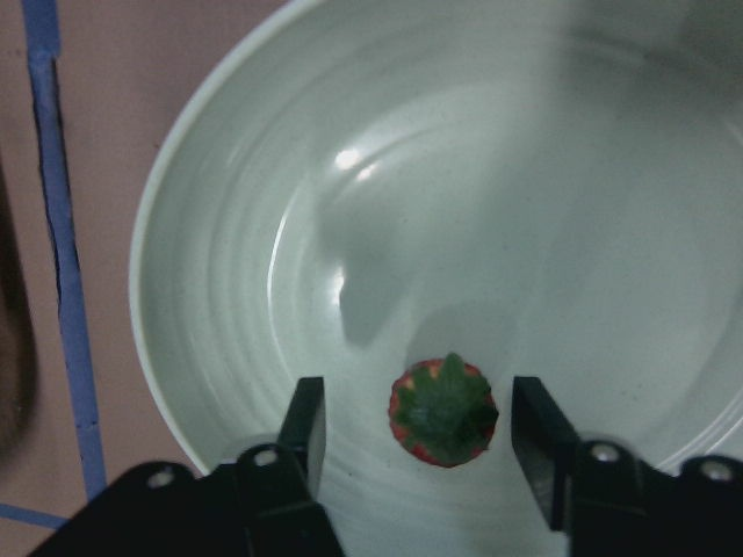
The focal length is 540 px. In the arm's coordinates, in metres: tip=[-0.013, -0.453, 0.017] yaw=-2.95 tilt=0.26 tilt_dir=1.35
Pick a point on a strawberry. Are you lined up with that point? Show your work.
Strawberry: pixel (442, 412)
Spot straight below the gripper: (420, 407)
Gap right in the image ≈ 0.006 m
Gap up in the image ≈ 0.005 m
Image right, in the arm's axes = (cos(yaw), sin(yaw)) = (cos(-2.95), sin(-2.95)) = (-0.982, -0.190)
Image up, in the arm's axes = (-sin(yaw), cos(yaw)) = (0.190, -0.982)
Move = gap right × image right + gap up × image up = 0.006 × (-0.982, -0.190) + 0.005 × (0.190, -0.982) = (-0.005, -0.006) m
Target = tip + move = (-0.013, -0.453) + (-0.005, -0.006) = (-0.018, -0.459) m
Length of the move = √((-0.005)² + (-0.006)²) = 0.008 m
Lined up (within 0.02 m)? 0.008 < 0.02, so yes
